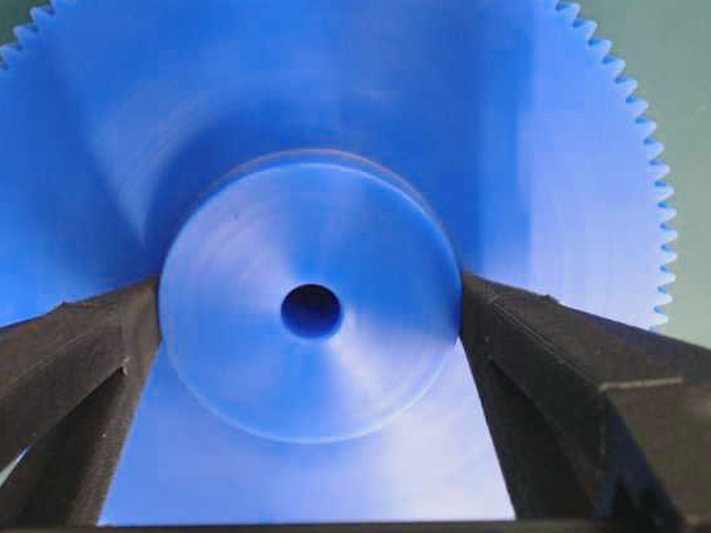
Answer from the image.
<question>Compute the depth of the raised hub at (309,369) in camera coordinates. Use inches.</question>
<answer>6.6 inches</answer>
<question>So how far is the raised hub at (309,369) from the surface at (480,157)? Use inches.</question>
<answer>2.2 inches</answer>
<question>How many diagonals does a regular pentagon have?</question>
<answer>A regular pentagon has five diagonals.</answer>
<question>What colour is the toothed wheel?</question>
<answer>Blue</answer>
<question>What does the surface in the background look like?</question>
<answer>A plain, dull green surface</answer>
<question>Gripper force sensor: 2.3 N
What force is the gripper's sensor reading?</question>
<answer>2.3 N</answer>
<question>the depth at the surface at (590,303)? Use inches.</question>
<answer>7.0 inches</answer>
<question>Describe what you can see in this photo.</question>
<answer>A large blue gear fills most of the view, with teeth visible along its edge and a round raised hub with a dark hole in the middle. Two dark gripper fingers are on either side of the hub. A dull green surface shows in the upper corners and along the right side.</answer>
